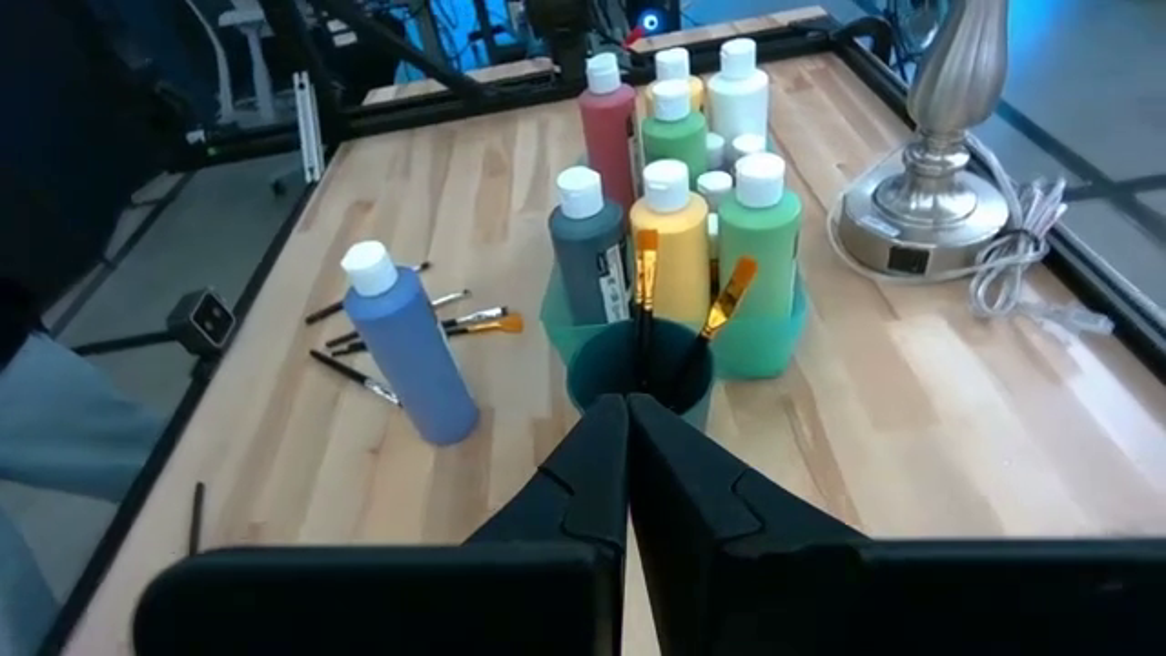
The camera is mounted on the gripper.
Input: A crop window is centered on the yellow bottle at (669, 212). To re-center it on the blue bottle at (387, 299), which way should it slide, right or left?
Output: left
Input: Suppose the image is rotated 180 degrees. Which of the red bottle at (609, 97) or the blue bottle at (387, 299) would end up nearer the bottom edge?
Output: the red bottle
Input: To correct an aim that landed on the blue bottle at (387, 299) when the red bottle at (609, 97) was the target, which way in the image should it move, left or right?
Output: right
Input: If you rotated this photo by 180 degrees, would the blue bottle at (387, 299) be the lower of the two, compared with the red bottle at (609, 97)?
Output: no
